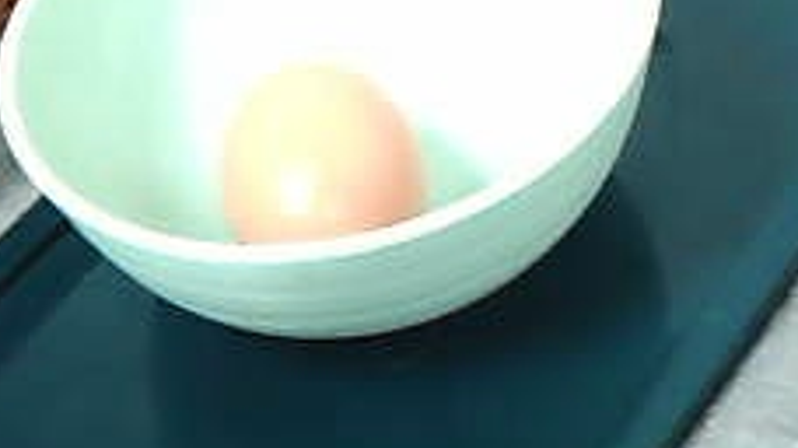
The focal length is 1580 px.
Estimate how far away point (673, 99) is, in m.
0.37
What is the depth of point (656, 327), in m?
0.33
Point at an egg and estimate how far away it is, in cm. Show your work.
Pixel: (316, 152)
Endpoints: (225, 152), (418, 152)
Span in pixels = 418 - 225 = 193 px
Real span ~ 4.4 cm
Depth = focal length * real span / span in pixels = 1580 * 4.4 / 193 = 36.0 cm
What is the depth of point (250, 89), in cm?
36.4
